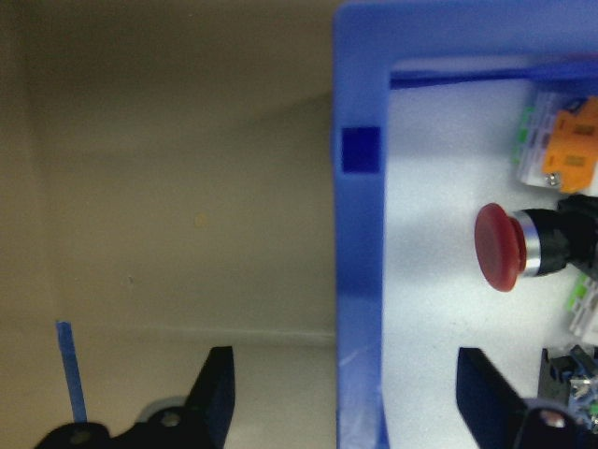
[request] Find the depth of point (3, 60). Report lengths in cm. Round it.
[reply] 23
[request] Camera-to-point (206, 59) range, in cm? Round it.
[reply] 23
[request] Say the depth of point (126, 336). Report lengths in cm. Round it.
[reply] 27
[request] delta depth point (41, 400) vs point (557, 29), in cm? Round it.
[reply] 20
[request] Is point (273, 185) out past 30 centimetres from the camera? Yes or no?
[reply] No.
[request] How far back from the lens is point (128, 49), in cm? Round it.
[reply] 23
